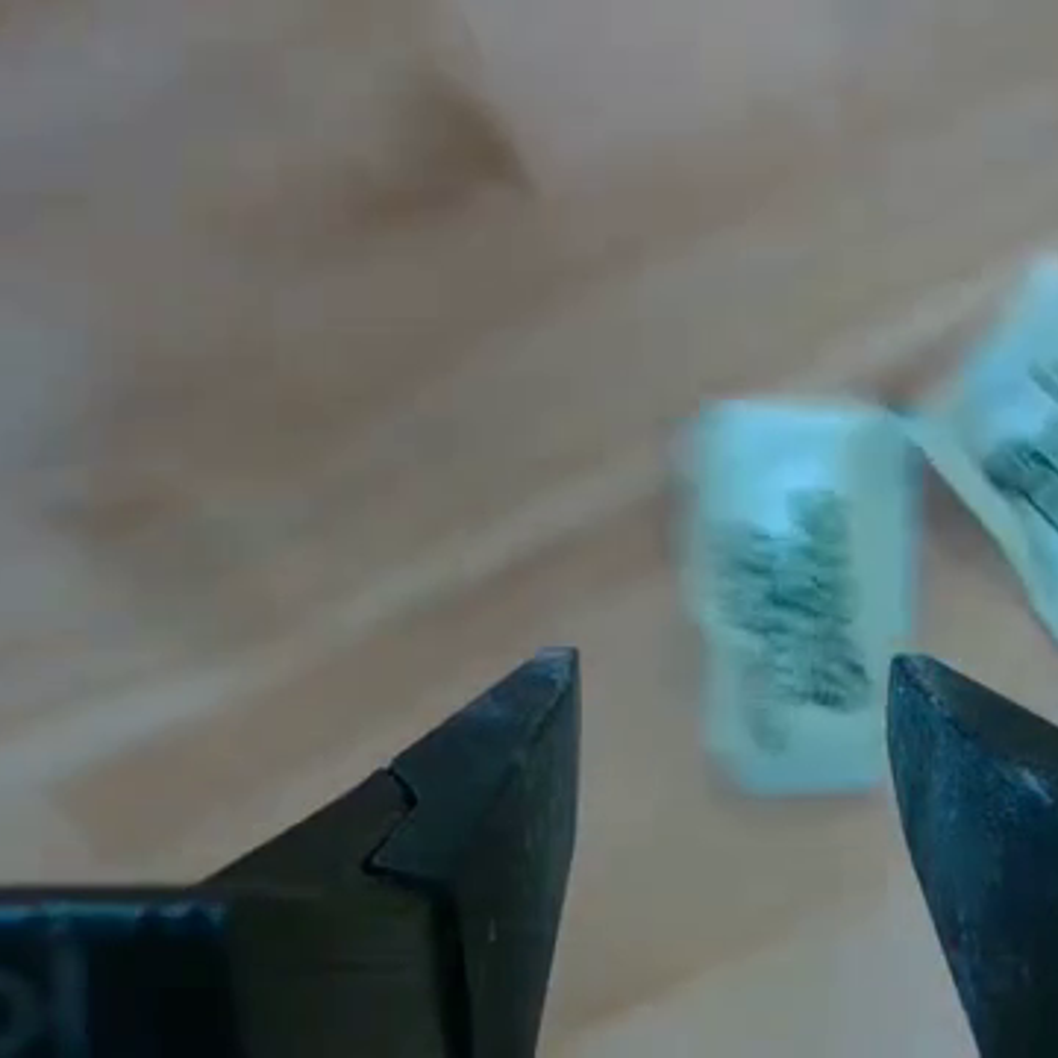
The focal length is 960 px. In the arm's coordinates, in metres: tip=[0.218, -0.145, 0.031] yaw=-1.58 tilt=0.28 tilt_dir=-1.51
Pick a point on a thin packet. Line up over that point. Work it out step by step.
Thin packet: pixel (800, 468)
Going straight down, the gripper lands at: (656, 584)
Offset right in the image ≈ 0.022 m
Offset up in the image ≈ 0.017 m
Image right, in the arm's axes = (cos(yaw), sin(yaw)) = (cos(-1.58), sin(-1.58)) = (-0.009, -1.000)
Image up, in the arm's axes = (-sin(yaw), cos(yaw)) = (1.000, -0.009)
Move = offset right × image right + offset up × image up = 0.022 × (-0.009, -1.000) + 0.017 × (1.000, -0.009) = (0.017, -0.022) m
New position = tip + move = (0.218, -0.145) + (0.017, -0.022) = (0.235, -0.167) m
Length of the move = √(0.017² + (-0.022)²) = 0.028 m
Lined up already (within 0.02 m)? 0.028 ≥ 0.02, so no
